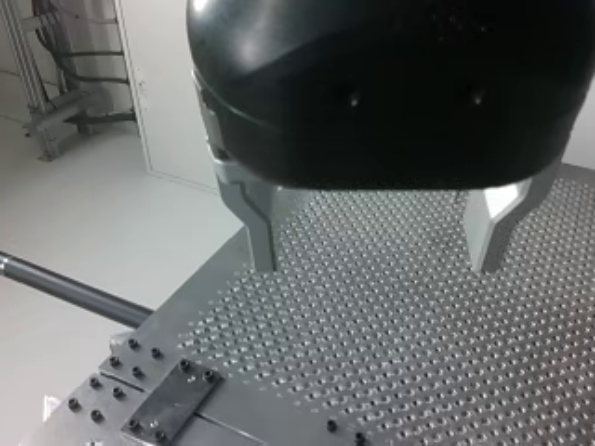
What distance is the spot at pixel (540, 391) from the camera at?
The depth is 0.58 meters.
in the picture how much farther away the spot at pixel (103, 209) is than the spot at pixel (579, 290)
Looks like 1.29 meters.
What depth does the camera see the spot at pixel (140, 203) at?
Estimated at 2.02 meters.
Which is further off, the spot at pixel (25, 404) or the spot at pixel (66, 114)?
The spot at pixel (66, 114) is farther.
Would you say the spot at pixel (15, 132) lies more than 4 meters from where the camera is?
Nope.
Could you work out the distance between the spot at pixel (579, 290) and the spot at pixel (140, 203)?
Estimated: 1.60 meters.
